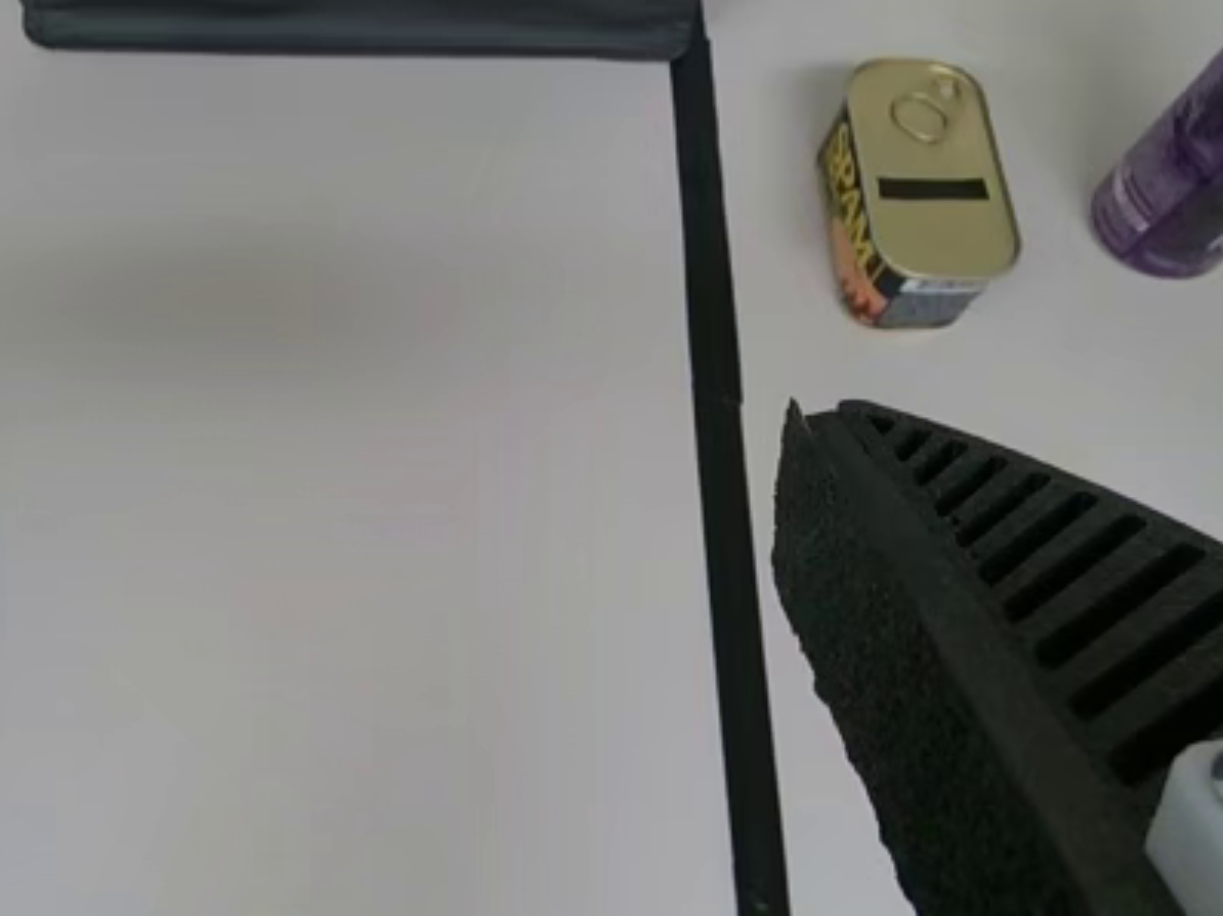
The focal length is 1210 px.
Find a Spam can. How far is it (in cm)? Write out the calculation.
Position in the image: (917, 192)
Edge pixels: (900, 61), (936, 323)
Size in the image = √((936 − 900)² + (323 − 61)²) = 264 px
Actual size ≈ 10.9 cm
Depth = focal length × actual size ÷ size in the image = 1210 × 10.9 ÷ 264 = 50.0 cm
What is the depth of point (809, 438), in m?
0.105
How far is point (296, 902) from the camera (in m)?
0.398
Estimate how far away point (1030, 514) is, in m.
0.089
